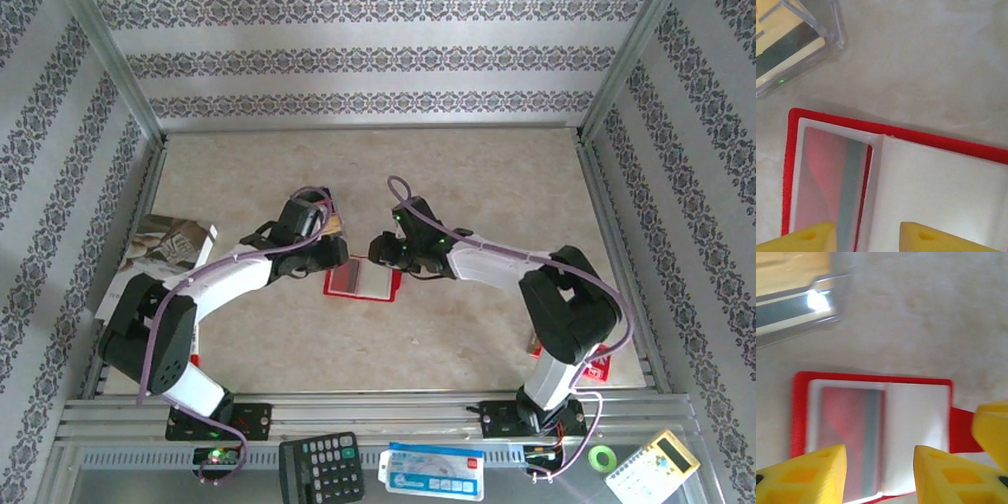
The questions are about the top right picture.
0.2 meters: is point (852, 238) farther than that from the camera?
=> No.
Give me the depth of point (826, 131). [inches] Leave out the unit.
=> 7.1
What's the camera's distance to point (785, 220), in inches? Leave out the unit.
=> 8.2
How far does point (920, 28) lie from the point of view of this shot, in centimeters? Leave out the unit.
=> 15.1
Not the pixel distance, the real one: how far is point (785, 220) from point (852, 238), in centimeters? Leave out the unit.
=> 6.8
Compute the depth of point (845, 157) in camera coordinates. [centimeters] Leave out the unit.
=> 17.1
